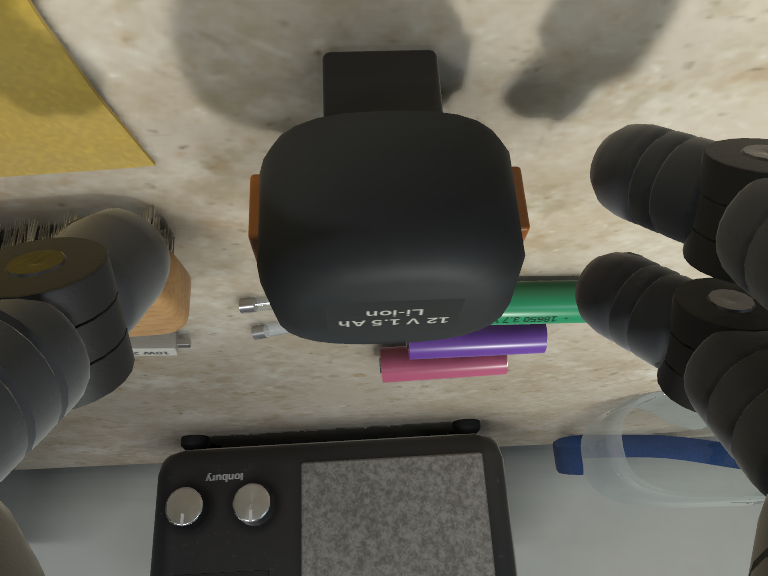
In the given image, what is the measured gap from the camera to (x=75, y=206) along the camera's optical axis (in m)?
0.213

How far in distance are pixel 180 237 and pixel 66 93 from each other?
78mm

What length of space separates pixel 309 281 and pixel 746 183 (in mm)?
78

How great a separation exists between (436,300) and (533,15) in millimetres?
69

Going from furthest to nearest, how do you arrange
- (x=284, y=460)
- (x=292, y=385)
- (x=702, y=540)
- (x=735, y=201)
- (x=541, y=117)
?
1. (x=702, y=540)
2. (x=284, y=460)
3. (x=292, y=385)
4. (x=541, y=117)
5. (x=735, y=201)

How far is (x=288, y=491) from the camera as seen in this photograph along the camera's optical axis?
0.484 metres

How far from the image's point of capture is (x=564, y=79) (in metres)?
0.171

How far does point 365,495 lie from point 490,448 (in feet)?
0.319

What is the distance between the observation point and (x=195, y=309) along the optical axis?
294 mm

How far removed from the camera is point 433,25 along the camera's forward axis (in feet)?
0.500

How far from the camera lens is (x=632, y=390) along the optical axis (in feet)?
1.518

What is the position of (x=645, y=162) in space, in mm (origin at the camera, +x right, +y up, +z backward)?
(52, 25, -133)

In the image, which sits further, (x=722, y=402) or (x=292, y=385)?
(x=292, y=385)

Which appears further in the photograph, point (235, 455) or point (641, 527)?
point (641, 527)

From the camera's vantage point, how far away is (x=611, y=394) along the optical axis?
47.0 centimetres

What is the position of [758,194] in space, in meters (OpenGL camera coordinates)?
(0.061, 0.015, -0.111)

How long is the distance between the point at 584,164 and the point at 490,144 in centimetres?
8.2

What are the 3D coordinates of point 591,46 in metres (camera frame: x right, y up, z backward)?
(0.049, 0.057, -0.161)

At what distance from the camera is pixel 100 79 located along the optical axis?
0.533 feet

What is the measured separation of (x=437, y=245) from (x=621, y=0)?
0.243 feet

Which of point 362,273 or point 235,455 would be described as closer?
point 362,273

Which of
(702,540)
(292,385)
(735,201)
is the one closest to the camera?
(735,201)

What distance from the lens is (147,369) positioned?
1.202 feet
